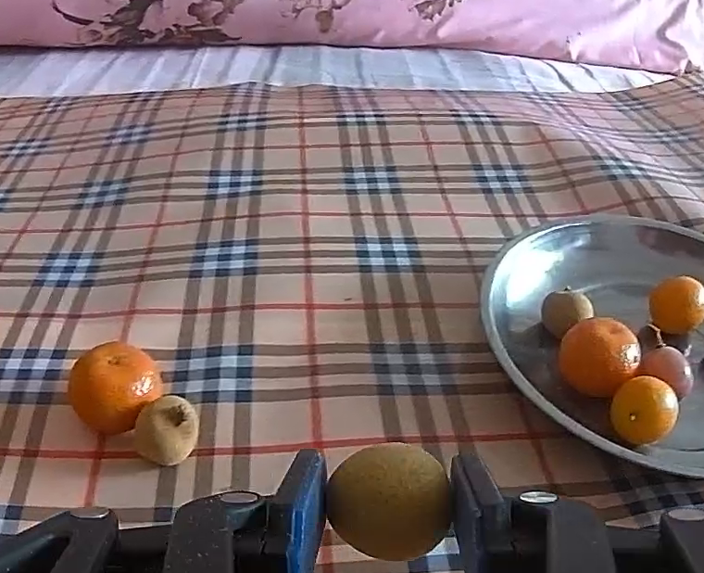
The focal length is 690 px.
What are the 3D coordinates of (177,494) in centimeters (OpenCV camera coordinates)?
(-7.4, 8.6, 27.2)

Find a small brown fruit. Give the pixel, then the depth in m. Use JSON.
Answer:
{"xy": [167, 426], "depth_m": 0.276}

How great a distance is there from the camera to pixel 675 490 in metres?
0.275

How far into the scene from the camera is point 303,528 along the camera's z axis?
0.352ft

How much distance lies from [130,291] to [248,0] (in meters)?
0.528

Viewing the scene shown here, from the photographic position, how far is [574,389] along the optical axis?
13.09 inches

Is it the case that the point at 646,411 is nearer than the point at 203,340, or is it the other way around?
the point at 646,411

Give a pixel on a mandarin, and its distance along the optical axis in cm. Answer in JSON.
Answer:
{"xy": [116, 388], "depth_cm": 28.4}

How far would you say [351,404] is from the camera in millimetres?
318

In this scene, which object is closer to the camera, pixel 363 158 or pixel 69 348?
pixel 69 348

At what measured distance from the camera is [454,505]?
13.2cm

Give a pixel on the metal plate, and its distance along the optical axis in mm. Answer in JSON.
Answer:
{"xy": [513, 277], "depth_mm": 378}

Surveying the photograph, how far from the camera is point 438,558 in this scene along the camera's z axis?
247mm

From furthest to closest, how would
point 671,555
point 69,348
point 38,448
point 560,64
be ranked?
point 560,64 > point 69,348 > point 38,448 > point 671,555

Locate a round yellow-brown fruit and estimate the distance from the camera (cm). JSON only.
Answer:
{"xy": [386, 493], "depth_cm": 13.2}

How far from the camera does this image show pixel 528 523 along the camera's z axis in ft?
0.329

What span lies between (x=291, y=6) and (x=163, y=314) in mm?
557

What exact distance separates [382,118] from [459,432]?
339 millimetres

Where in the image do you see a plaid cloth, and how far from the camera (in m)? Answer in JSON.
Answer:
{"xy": [154, 197], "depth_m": 0.476}

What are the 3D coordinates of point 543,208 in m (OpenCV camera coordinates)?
(0.135, -0.056, 0.476)

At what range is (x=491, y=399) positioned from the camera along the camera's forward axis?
1.064 feet

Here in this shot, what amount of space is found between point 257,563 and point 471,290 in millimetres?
311
